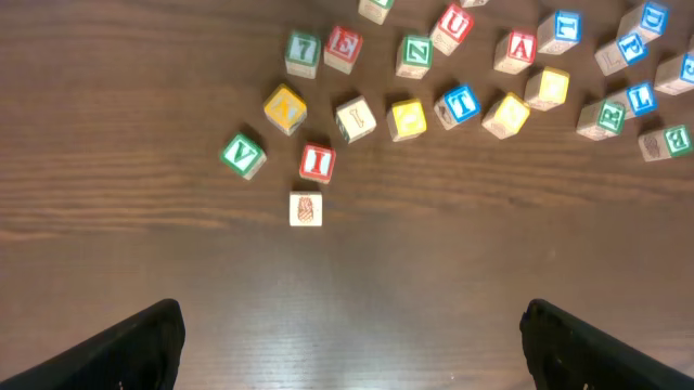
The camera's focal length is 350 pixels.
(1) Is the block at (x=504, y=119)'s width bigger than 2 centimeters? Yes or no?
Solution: Yes
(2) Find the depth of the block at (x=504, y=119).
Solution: 36.1 centimeters
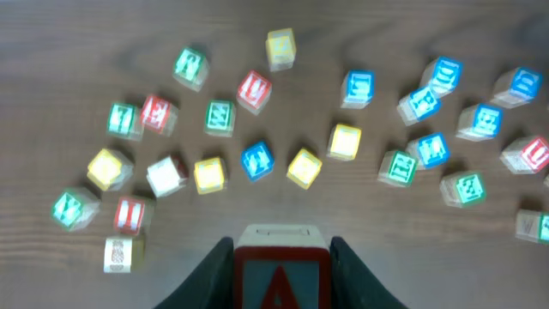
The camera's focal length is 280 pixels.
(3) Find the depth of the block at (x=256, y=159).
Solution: 32.1 centimeters
